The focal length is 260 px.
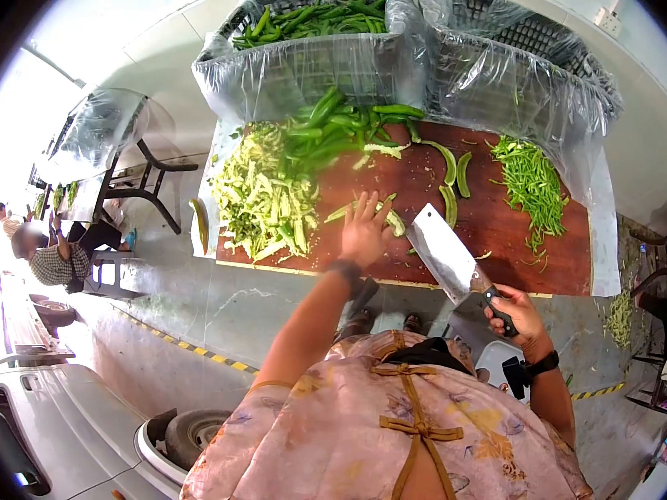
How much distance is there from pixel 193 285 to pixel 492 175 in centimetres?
152.5

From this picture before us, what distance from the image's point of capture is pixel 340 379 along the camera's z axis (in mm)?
241

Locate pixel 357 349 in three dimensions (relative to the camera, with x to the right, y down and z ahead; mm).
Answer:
(39, 165, 405)

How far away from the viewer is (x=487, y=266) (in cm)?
48.4

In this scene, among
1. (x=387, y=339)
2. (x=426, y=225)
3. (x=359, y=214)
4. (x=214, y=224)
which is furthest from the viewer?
(x=214, y=224)

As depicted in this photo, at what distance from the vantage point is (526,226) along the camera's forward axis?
0.471 metres

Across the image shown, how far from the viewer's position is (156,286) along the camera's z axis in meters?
1.400

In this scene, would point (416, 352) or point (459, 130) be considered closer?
point (416, 352)

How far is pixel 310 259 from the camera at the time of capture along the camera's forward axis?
549mm

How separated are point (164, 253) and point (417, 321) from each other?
1565 millimetres

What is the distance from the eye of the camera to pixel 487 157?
51.1cm

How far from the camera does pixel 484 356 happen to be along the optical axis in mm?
664

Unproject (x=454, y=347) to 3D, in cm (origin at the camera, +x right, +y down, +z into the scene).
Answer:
(22.2, 17.9, 40.8)

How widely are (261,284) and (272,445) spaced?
120.1 cm

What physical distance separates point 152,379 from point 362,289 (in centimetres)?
174.9

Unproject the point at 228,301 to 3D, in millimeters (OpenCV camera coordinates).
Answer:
(-583, 279, 1314)

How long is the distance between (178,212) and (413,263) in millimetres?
1551

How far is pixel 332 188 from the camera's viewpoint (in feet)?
1.841

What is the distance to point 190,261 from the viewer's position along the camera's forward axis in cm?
137.2

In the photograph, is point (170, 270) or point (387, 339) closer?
point (387, 339)

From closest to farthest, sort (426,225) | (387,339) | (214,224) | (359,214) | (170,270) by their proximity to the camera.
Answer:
(387,339) < (426,225) < (359,214) < (214,224) < (170,270)

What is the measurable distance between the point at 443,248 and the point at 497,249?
16.1cm
